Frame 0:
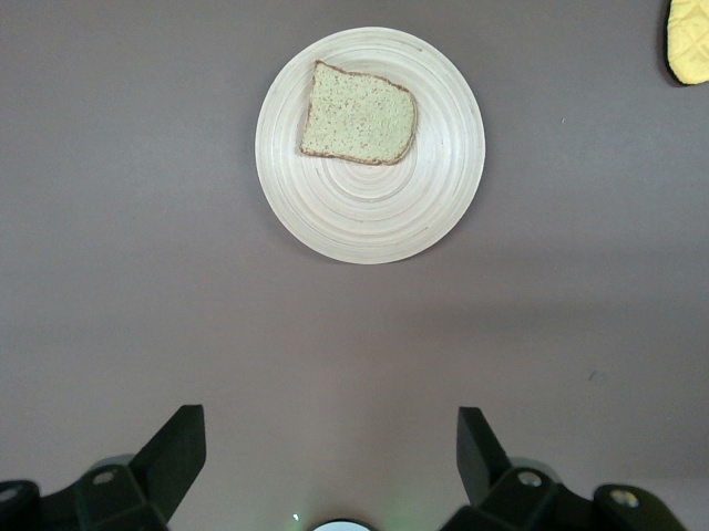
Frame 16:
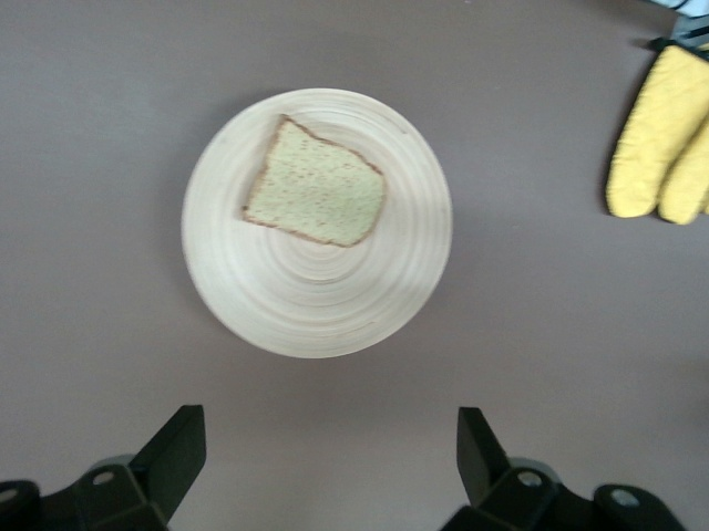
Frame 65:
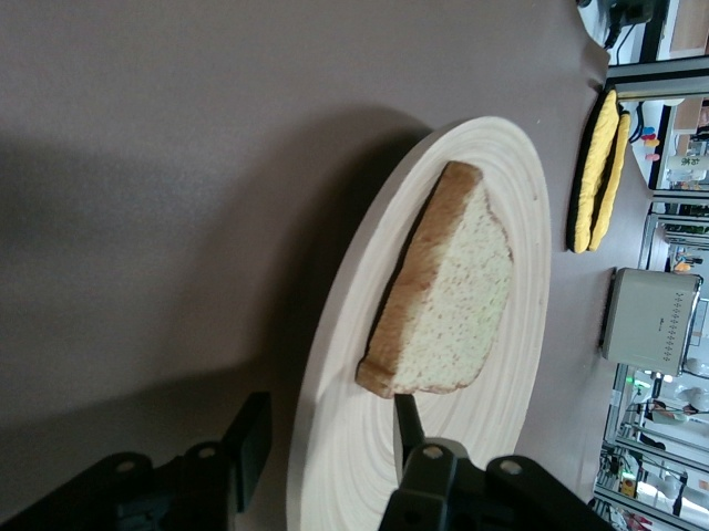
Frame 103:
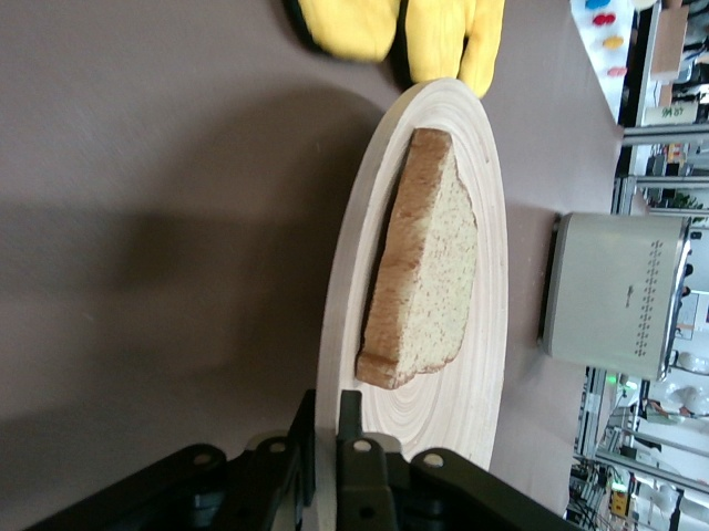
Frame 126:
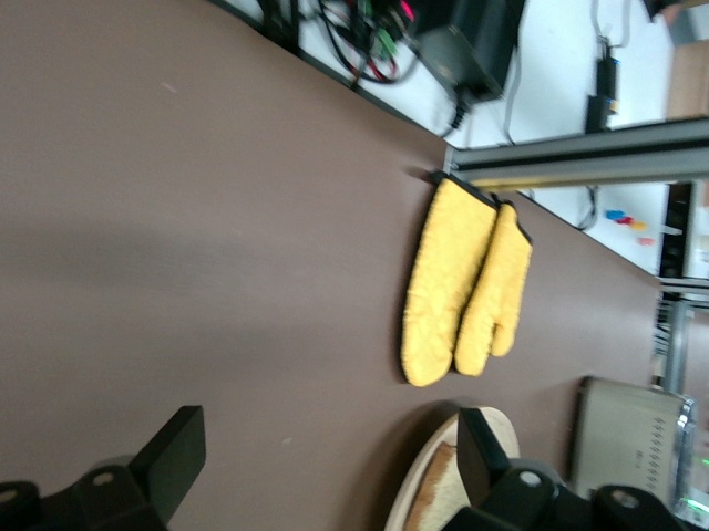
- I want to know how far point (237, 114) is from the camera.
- approx. 311 mm
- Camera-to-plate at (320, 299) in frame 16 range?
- approx. 520 mm
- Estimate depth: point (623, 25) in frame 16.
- approx. 556 mm
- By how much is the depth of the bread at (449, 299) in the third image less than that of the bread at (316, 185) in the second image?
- 237 mm
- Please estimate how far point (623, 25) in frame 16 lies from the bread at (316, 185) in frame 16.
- approx. 462 mm
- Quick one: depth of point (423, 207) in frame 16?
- approx. 510 mm
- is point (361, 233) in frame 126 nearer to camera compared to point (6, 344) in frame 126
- no
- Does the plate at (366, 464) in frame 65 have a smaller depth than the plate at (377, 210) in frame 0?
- yes
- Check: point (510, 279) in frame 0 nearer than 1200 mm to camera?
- yes
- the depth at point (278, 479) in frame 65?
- approx. 205 mm
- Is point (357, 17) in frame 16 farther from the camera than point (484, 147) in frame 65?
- yes
